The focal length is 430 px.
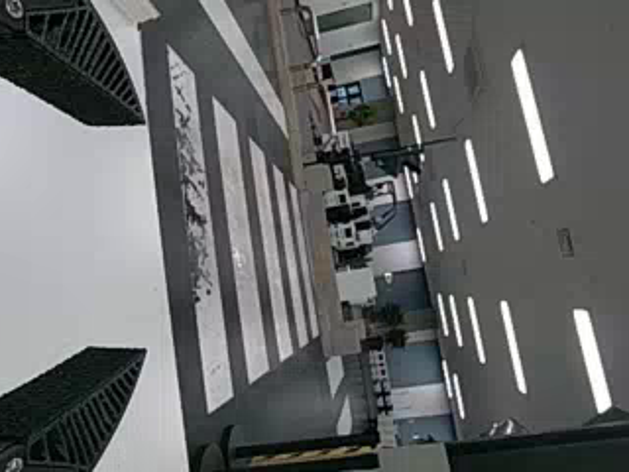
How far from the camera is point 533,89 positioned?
12.933 ft

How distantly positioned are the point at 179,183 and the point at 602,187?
291.6 cm

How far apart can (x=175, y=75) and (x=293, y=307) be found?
9.805 feet

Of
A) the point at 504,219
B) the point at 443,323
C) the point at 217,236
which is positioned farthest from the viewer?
the point at 443,323

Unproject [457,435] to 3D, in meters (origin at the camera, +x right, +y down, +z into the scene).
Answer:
(4.478, 6.301, 13.604)

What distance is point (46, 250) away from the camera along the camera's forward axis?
15.87 inches

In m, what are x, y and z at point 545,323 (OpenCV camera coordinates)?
(2.482, 0.943, 4.679)

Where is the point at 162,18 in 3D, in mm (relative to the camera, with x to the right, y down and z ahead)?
(-973, -1388, 2665)

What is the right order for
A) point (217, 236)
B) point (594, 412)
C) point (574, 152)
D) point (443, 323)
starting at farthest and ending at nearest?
point (443, 323) > point (594, 412) > point (574, 152) > point (217, 236)

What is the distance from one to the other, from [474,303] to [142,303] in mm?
8375

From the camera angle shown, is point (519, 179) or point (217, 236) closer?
point (217, 236)

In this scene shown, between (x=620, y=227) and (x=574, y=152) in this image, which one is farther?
(x=574, y=152)

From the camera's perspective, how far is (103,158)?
524 mm

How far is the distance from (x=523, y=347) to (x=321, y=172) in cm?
382.6

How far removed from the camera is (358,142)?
1500.9cm

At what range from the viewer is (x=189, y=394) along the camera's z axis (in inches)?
85.46

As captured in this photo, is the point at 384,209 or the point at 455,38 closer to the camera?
the point at 455,38

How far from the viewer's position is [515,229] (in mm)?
5099

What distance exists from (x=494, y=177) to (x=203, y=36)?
12.980 ft

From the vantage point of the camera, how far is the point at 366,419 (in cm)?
1138.0

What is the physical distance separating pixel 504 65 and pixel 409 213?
10.638 metres

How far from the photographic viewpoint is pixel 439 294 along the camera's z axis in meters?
12.543

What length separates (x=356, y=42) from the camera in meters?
14.238
